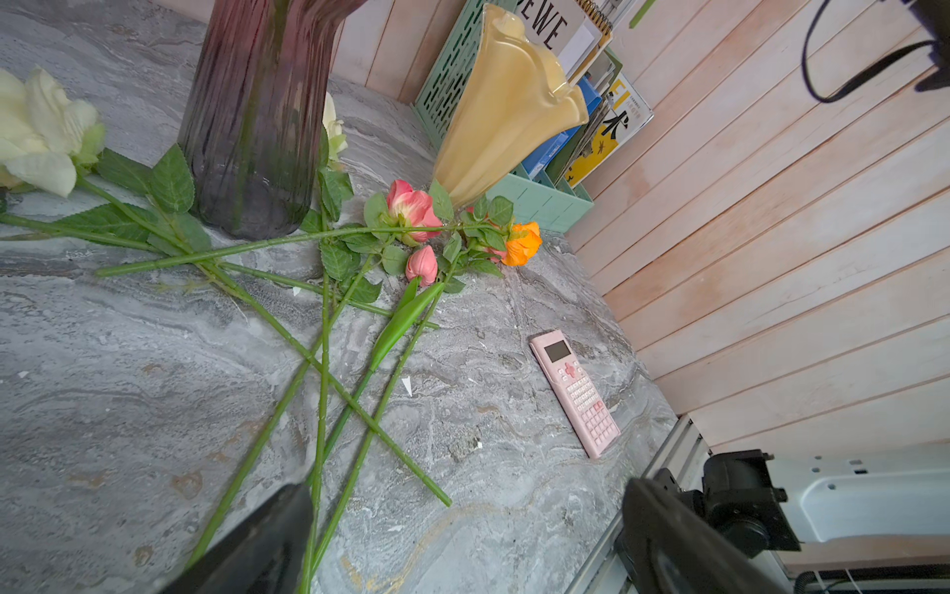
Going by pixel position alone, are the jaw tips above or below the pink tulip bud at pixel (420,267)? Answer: below
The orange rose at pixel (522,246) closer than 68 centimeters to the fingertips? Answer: yes
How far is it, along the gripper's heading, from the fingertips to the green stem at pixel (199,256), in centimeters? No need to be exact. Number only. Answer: 18
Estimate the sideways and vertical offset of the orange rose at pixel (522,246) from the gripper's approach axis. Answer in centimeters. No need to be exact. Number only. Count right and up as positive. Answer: (8, -7)
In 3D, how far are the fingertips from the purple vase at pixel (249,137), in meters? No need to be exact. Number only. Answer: 0.26
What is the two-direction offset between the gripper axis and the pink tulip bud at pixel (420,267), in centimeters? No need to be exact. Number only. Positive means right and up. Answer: (-5, -5)
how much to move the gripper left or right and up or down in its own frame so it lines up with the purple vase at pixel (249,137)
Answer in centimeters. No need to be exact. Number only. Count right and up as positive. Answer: (-15, 8)
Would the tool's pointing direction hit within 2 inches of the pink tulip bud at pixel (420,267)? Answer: no
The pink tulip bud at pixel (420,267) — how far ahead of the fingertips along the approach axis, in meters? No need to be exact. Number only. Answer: 0.29
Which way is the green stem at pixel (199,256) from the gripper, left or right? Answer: left
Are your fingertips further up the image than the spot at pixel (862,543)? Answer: yes
